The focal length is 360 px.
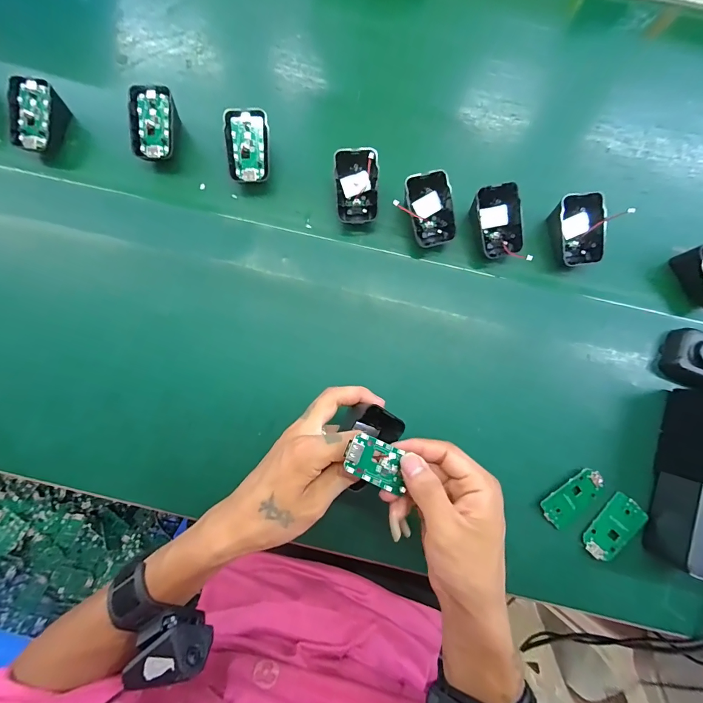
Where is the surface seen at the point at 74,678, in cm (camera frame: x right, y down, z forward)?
(-20.0, 23.6, 26.2)

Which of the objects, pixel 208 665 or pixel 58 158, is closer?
pixel 208 665

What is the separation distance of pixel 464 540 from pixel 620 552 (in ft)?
0.666

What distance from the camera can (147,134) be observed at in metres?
0.384

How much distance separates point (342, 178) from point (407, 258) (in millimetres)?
108

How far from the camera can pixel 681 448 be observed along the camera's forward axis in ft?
1.086

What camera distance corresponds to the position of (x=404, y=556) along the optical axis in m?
0.329

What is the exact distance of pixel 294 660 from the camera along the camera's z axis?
1.124ft

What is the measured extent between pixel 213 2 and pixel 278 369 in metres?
0.480

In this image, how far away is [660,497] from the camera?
0.338 m

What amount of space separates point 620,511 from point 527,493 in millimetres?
83

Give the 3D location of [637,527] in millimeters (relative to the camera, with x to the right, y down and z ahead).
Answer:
(266, 165, 340)

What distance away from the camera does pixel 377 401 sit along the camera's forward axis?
309 millimetres

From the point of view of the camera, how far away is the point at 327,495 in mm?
266

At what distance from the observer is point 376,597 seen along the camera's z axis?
0.405m

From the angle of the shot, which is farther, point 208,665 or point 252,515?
point 208,665

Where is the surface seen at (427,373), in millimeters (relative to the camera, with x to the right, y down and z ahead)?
(76, 22, 365)

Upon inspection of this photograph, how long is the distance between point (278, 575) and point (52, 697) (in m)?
0.195

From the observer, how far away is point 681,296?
38.6cm

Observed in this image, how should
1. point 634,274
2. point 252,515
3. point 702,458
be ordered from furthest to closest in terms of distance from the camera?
point 634,274
point 702,458
point 252,515

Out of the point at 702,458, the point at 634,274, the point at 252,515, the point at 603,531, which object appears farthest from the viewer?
the point at 634,274

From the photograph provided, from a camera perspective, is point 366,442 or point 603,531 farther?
point 603,531

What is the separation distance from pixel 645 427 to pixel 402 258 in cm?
29.8
